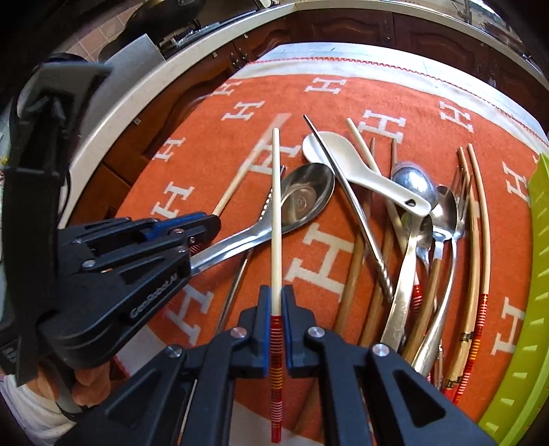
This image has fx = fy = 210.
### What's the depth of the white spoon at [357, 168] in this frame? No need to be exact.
I'd say 14 cm.

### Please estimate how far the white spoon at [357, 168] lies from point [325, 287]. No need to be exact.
Roughly 9 cm in a straight line.

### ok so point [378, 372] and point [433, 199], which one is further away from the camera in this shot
It's point [433, 199].

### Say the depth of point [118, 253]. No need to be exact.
9 cm from the camera.

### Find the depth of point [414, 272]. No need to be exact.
That's 10 cm.

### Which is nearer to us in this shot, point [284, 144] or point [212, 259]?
Point [212, 259], by the look of it.

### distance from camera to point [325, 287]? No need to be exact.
Estimated at 13 cm.

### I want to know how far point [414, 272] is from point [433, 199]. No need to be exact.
Roughly 6 cm in a straight line.

